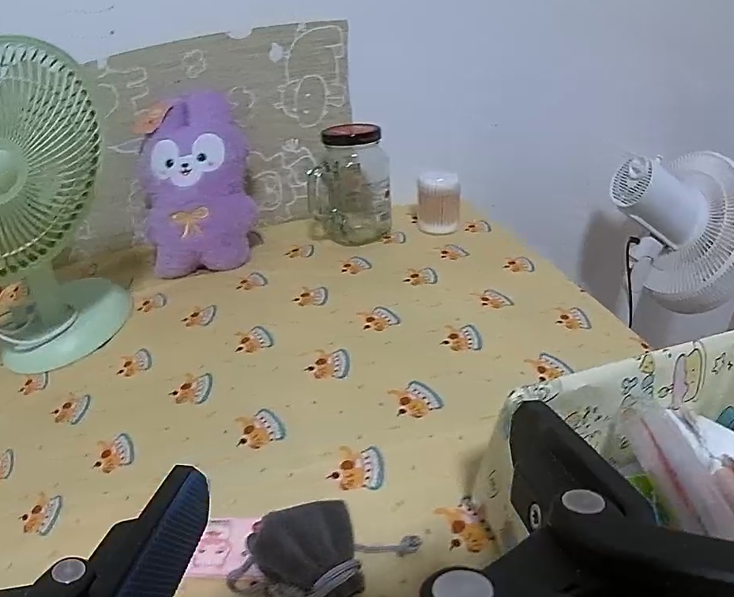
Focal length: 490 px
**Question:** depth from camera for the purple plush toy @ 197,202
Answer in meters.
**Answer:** 0.523

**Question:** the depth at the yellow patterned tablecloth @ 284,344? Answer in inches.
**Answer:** 16.8

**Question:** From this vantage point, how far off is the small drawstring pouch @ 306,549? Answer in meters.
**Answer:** 0.208

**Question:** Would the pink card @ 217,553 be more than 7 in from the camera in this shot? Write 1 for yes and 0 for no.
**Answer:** 1

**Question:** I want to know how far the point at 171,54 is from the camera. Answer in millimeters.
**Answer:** 524

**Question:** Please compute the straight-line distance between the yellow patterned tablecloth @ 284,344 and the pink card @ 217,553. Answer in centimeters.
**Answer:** 21.4

